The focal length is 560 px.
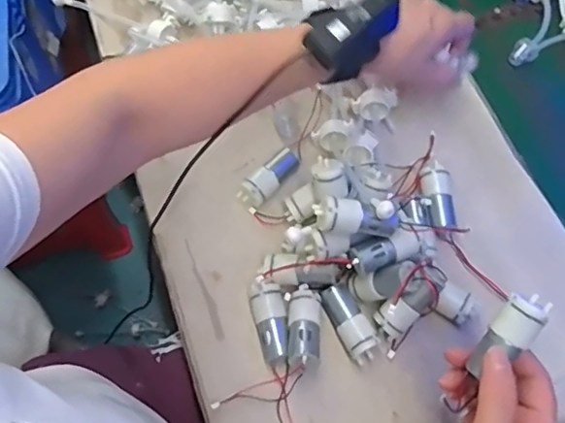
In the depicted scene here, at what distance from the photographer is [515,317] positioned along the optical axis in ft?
1.14

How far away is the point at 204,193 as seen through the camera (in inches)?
19.74

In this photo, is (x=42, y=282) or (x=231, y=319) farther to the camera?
(x=42, y=282)

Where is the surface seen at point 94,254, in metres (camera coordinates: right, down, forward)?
(-0.405, 0.093, 1.210)

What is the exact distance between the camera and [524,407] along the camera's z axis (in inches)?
14.03

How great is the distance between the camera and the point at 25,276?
1.14 metres

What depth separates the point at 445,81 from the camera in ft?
1.61

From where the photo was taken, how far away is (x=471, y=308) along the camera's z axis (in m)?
0.45

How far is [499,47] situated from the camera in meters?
0.61

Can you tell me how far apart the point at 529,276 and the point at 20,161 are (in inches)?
16.41

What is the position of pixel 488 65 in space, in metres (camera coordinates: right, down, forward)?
(0.228, -0.162, 0.621)

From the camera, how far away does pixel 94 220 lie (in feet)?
3.96

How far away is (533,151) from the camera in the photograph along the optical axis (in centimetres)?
61.2

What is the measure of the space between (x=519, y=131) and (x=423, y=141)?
5.92 inches

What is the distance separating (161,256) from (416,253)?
21.6 centimetres

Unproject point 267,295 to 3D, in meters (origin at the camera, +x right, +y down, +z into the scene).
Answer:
(-0.012, 0.068, 0.451)

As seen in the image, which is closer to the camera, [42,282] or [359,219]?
[359,219]

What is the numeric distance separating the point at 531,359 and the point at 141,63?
0.32 metres

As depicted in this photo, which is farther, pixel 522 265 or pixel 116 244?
pixel 116 244

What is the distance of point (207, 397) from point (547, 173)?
0.43 meters

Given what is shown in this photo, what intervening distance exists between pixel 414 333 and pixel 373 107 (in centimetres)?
20.7

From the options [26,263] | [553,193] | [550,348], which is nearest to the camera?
[550,348]

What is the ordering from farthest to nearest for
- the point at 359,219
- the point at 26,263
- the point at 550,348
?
1. the point at 26,263
2. the point at 550,348
3. the point at 359,219
